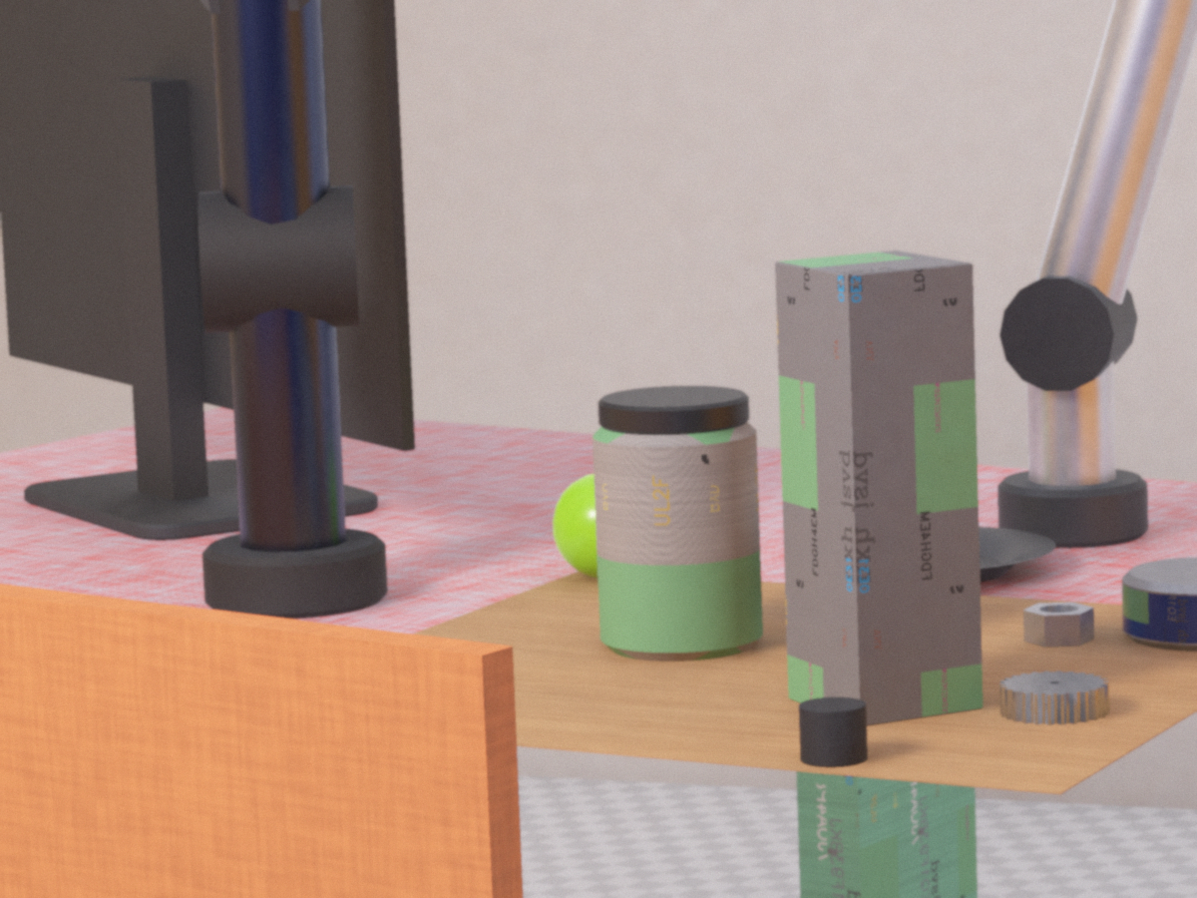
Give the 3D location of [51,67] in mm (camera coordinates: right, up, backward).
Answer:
(-374, 261, -2751)

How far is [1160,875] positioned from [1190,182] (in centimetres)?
81.0

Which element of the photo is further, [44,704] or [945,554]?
[945,554]

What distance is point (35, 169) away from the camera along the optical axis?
279.4cm

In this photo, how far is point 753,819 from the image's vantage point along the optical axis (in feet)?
15.89

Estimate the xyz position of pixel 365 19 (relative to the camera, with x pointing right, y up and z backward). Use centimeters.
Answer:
(-13.6, 25.1, -235.3)

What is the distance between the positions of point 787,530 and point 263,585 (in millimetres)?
386

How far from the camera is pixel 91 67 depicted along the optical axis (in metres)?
2.69

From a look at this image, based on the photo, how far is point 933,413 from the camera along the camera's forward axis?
1.93 metres

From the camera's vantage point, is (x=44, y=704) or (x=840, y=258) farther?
(x=840, y=258)

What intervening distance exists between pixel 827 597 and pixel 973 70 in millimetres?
2878

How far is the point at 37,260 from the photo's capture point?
9.217ft

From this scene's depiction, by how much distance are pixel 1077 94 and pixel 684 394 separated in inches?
105.70

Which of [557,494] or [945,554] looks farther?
[557,494]

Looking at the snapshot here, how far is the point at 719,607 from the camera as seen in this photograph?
2.09 metres

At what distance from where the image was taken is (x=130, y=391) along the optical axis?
5215 mm

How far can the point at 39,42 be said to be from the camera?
276.3 centimetres

